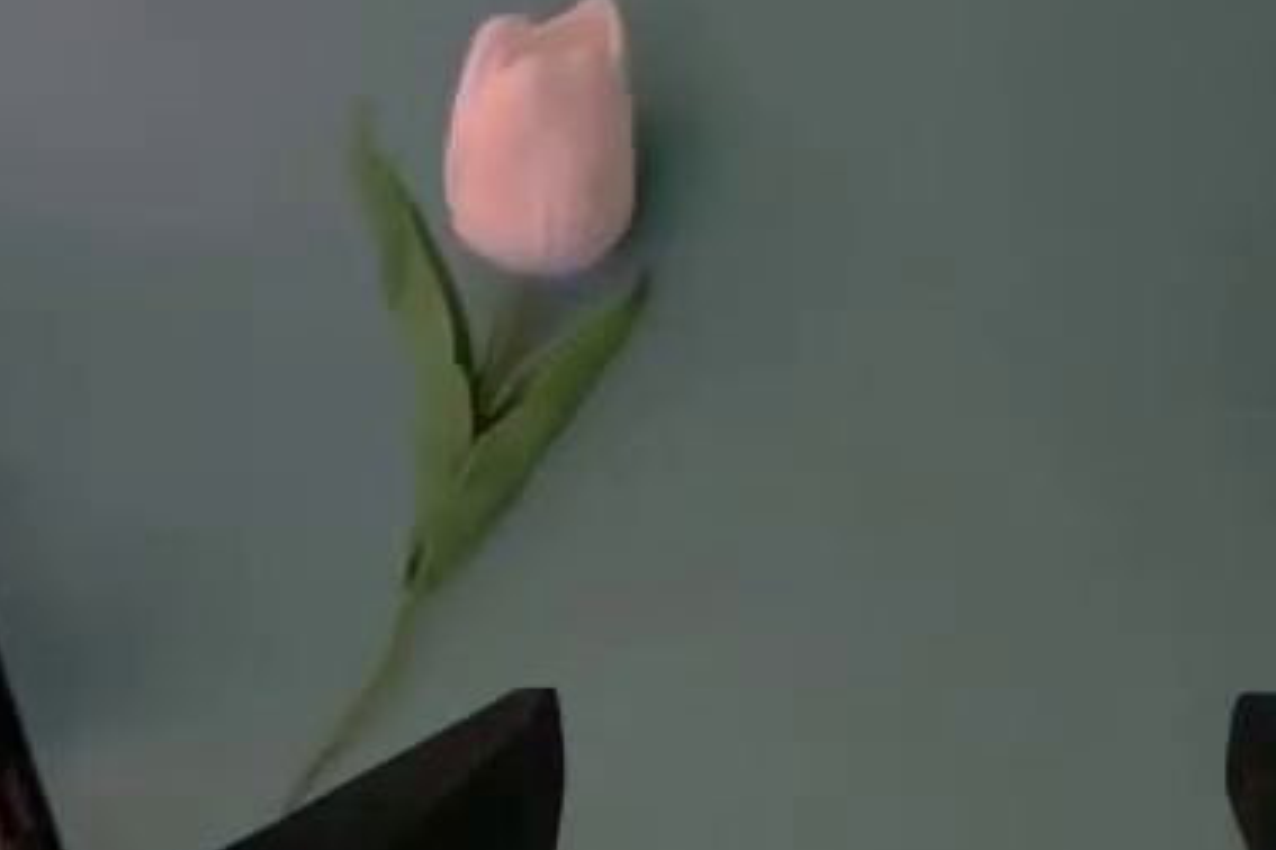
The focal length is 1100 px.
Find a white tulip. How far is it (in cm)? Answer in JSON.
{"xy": [541, 136], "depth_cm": 18.0}
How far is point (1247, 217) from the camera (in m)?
0.151
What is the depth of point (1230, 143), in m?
0.150
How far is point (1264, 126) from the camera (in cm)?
14.7
